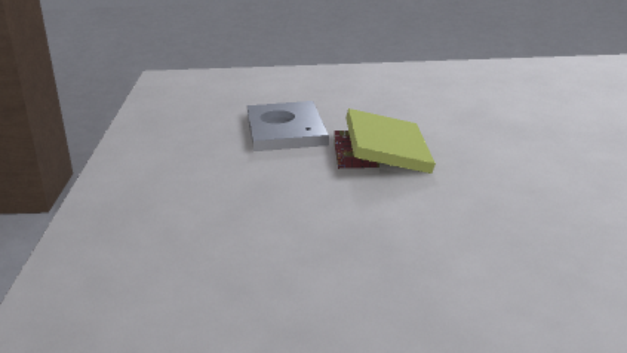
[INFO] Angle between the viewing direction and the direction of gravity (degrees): 63
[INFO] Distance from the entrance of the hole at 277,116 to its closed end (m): 0.008
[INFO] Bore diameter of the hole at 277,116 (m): 0.037
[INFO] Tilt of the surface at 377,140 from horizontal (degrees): 15
